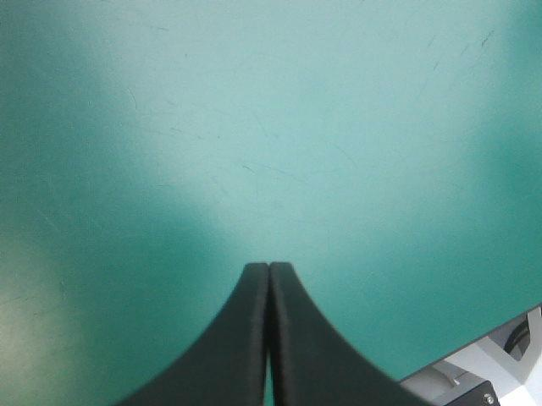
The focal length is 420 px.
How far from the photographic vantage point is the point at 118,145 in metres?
0.302

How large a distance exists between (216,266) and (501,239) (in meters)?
0.238

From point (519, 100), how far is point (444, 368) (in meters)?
0.268

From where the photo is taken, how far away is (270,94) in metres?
0.327

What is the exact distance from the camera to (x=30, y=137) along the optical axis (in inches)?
11.48

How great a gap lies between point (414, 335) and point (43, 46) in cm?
34.8

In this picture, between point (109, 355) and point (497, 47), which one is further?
point (497, 47)

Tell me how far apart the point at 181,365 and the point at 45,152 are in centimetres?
26.8

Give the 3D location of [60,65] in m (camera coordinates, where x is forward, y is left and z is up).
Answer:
(0.299, 0.147, 0.083)

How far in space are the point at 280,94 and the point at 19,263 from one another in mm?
220

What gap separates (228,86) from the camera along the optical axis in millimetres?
321

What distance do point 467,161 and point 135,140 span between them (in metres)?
0.269

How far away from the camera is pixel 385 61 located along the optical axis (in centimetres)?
35.0

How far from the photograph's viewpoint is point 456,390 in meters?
0.400

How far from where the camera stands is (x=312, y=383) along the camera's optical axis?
63mm

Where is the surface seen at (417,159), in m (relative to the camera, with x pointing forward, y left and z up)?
(0.346, -0.123, 0.019)

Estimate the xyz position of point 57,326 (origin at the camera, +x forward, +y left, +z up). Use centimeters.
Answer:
(28.3, 14.1, -9.7)

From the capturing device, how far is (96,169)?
0.977ft

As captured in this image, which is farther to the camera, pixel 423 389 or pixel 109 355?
pixel 423 389

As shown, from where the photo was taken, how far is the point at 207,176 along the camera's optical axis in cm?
31.2
